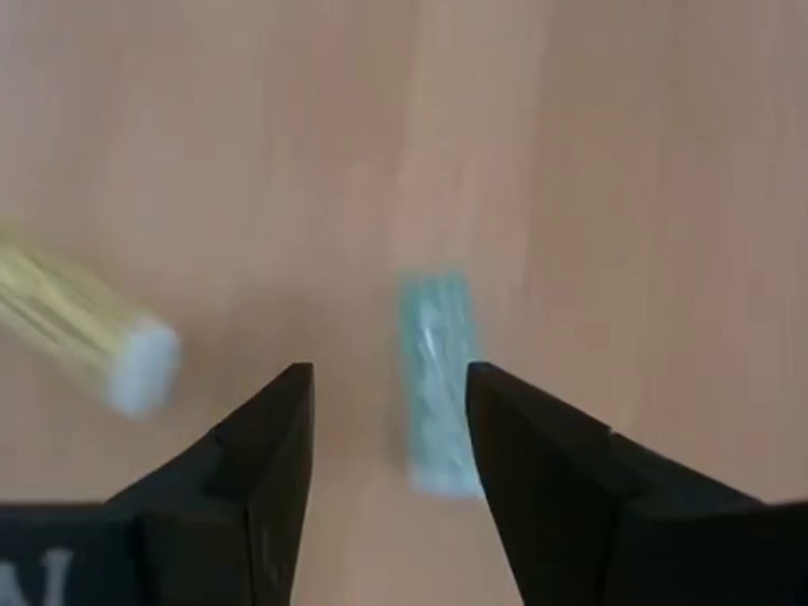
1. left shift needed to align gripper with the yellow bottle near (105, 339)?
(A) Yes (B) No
A
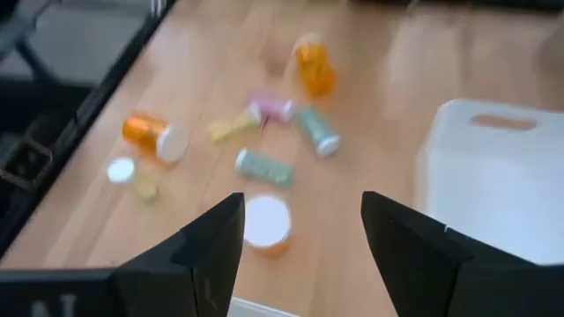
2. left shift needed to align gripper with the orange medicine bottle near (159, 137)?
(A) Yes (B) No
A
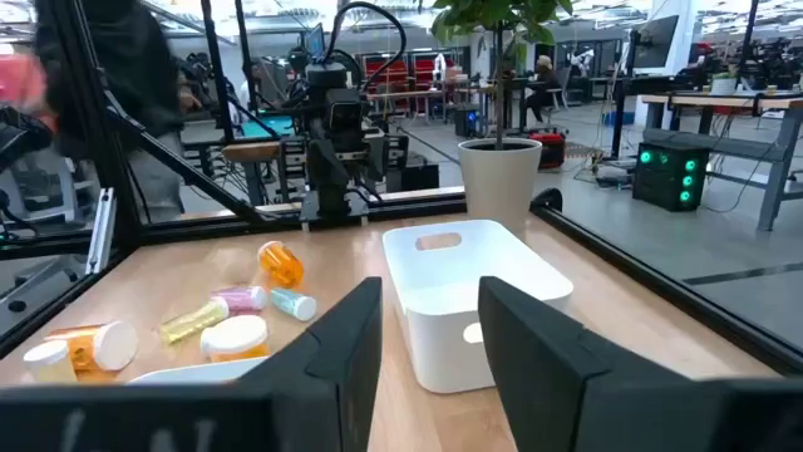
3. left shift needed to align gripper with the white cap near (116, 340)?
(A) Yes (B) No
A
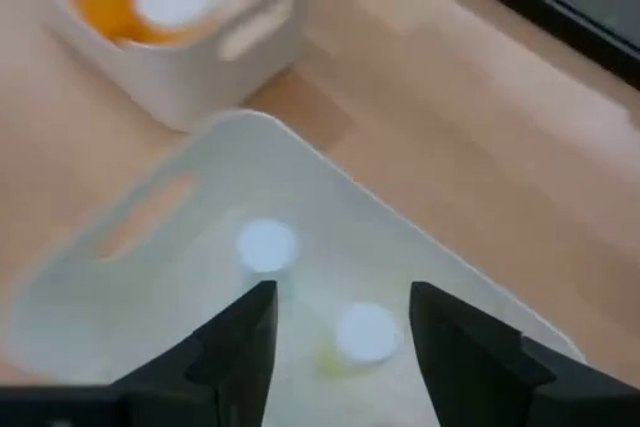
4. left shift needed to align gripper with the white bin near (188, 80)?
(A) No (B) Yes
B
